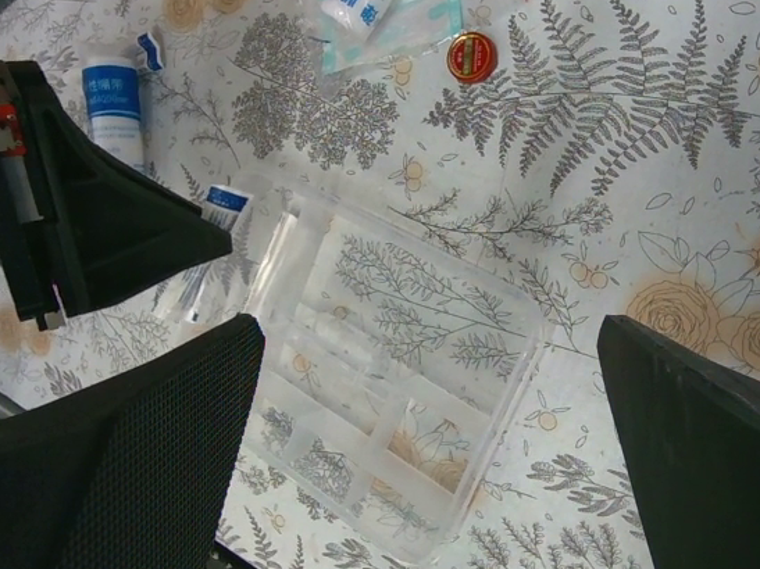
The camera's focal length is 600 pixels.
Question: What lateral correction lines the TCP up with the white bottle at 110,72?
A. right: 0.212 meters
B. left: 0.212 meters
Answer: B. left: 0.212 meters

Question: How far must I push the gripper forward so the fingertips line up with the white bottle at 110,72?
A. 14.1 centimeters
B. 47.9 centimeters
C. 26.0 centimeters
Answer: C. 26.0 centimeters

